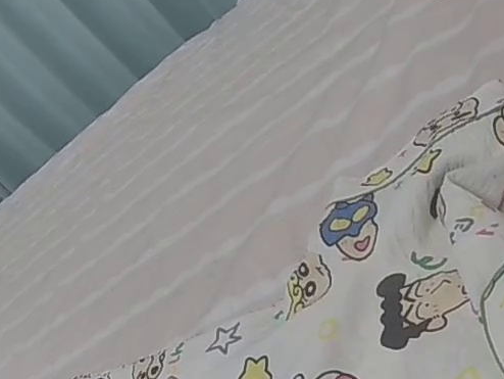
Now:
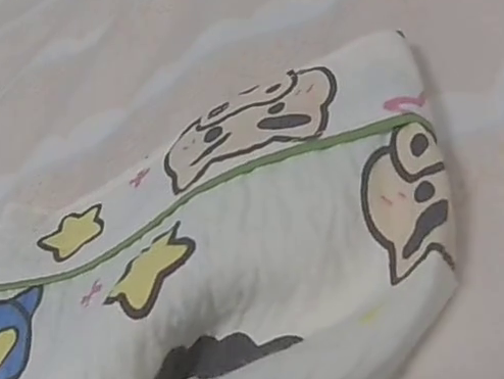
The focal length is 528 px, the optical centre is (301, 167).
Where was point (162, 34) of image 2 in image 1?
[387, 105]
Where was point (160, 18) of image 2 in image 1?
[383, 99]
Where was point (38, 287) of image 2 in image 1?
[372, 191]
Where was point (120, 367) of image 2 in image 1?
[422, 190]
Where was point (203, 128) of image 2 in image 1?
[427, 128]
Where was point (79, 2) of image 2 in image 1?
[323, 101]
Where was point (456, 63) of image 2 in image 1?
out of view
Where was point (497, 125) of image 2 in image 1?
out of view
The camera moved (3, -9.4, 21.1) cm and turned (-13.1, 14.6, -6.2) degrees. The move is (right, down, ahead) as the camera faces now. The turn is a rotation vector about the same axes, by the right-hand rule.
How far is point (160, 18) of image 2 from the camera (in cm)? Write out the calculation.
In image 1: (383, 99)
Lens distortion: too large to triangulate
Depth ≈ 22.1 cm
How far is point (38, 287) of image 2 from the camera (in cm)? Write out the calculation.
In image 1: (372, 191)
Lens distortion: too large to triangulate
Depth ≈ 12.8 cm
